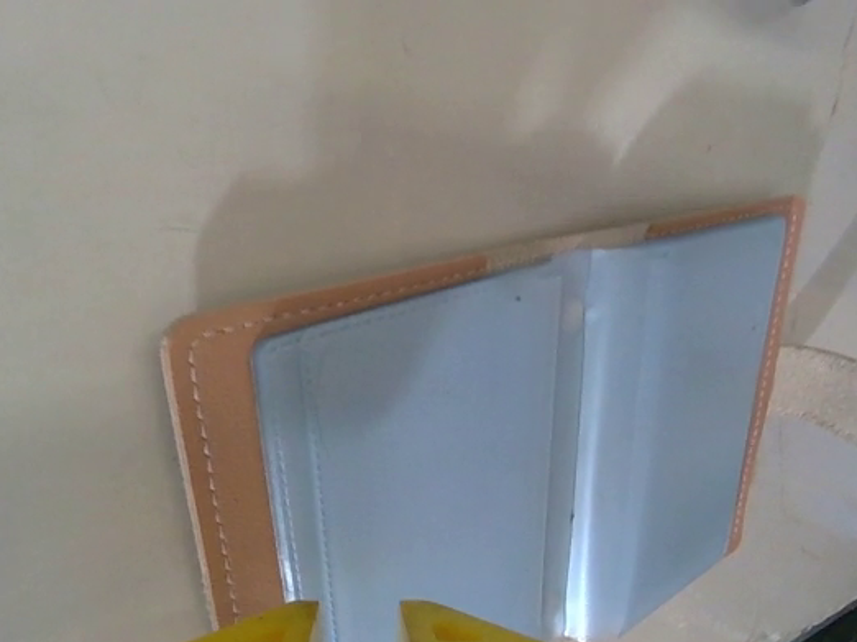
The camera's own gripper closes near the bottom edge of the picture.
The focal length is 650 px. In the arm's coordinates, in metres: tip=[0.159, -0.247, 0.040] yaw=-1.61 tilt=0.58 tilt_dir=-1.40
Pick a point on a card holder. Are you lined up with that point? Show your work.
Card holder: at (509, 447)
Spot straight below the gripper: (303, 575)
Offset right in the image ~ 0.042 m
Offset up in the image ~ 0.014 m
Image right, in the arm's axes = (cos(yaw), sin(yaw)) = (cos(-1.61), sin(-1.61)) = (-0.039, -0.999)
Image up, in the arm's axes = (-sin(yaw), cos(yaw)) = (0.999, -0.039)
Move = offset right * image right + offset up * image up = 0.042 * (-0.039, -0.999) + 0.014 * (0.999, -0.039) = (0.012, -0.043) m
Target = tip + move = (0.159, -0.247) + (0.012, -0.043) = (0.171, -0.290) m
Distance to move = sqrt(0.012**2 + (-0.043)**2) = 0.045 m
Lined up (within 0.02 m)? 0.045 >= 0.02, so no
